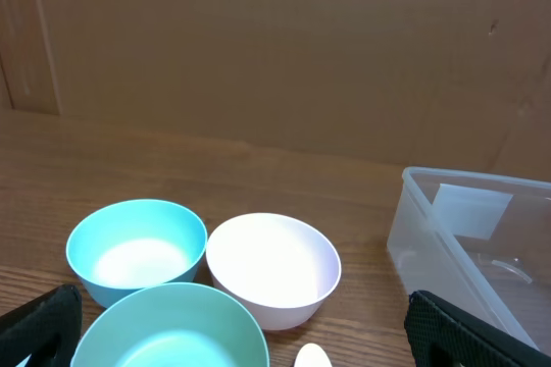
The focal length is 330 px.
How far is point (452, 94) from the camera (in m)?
0.535
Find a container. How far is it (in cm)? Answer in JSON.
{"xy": [273, 263], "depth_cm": 34.2}
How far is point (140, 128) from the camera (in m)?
0.626
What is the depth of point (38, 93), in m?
0.622
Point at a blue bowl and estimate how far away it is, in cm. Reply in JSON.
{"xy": [179, 324], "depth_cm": 25.7}
